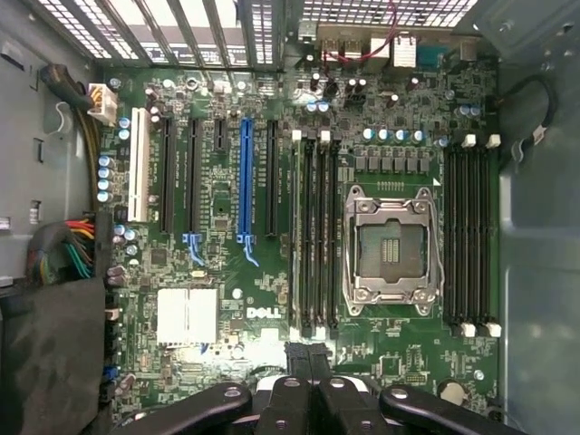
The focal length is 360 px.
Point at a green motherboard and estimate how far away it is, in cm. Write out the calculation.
Pixel: (309, 149)
Opposite edges: (116, 241), (496, 235)
Span in pixels = √((496 - 116)² + (241 - 235)²) = 380 px
True span ≈ 30.3 cm
Depth = focal length × true span / span in pixels = 360 × 30.3 / 380 = 28.7 cm
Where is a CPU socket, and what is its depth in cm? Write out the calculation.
Pixel: (393, 266)
Opposite edges: (393, 198), (393, 304)
Span in pixels = 304 - 198 = 106 px
True span ≈ 8.4 cm
Depth = focal length × true span / span in pixels = 360 × 8.4 / 106 = 28.5 cm
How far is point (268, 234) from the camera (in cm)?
28.1
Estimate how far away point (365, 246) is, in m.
0.286
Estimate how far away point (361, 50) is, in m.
0.279
